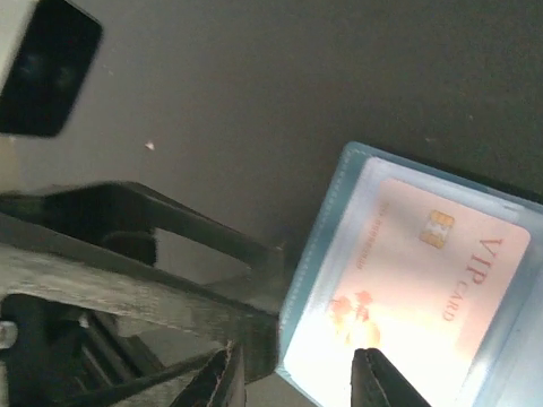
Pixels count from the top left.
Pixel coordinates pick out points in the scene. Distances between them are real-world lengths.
How far off is the point at column 19, row 149 from the point at column 51, row 60? -> roughly 0.366 meters
Who's closer to the camera, the point at column 51, row 60 or the point at column 19, row 149? -> the point at column 51, row 60
Which lies at a shorter distance from the camera: the point at column 77, row 42 or the point at column 115, row 131? -> the point at column 77, row 42
Quick one: depth of the point at column 456, row 214? -> roughly 0.143 meters
Camera-to-point at column 363, row 53 range? -> roughly 0.189 meters
From the camera, how far is the point at column 309, row 277? -> roughly 0.185 meters
How far is the point at column 115, row 131 to the point at column 363, row 53? -> roughly 0.203 meters
Judging from the image, how far is the point at column 456, row 214 from the point at column 309, row 277? -> roughly 0.067 meters
